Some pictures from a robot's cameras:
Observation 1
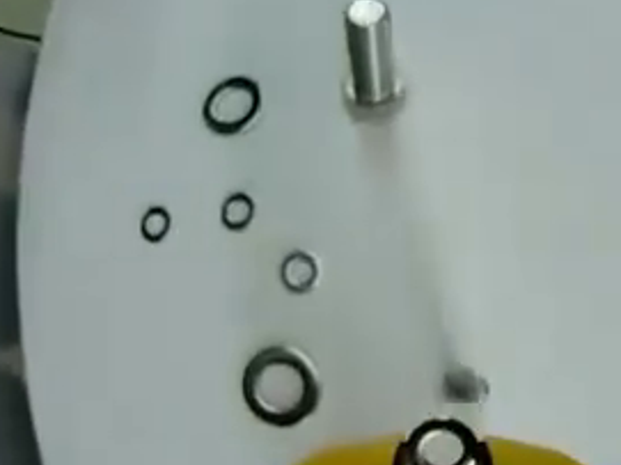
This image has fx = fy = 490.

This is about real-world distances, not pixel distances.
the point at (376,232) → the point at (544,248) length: 77 millimetres
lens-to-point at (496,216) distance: 211 millimetres
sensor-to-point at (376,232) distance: 219 millimetres
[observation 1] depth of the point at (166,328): 226 millimetres
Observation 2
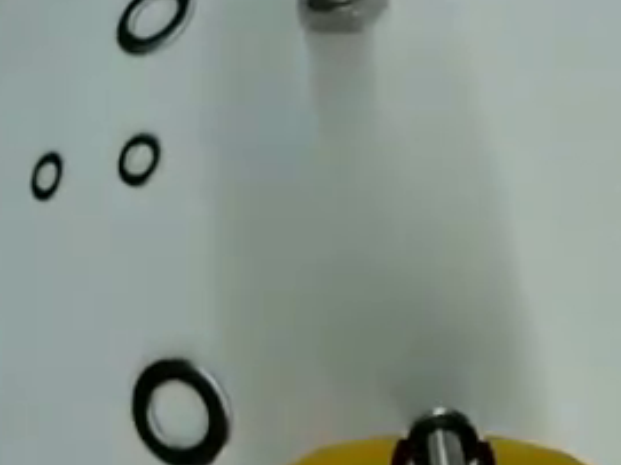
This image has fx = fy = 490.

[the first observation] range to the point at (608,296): 189 millimetres
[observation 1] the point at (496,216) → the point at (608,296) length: 65 millimetres
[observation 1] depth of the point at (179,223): 240 millimetres
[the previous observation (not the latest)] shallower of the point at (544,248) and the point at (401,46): The point at (544,248)
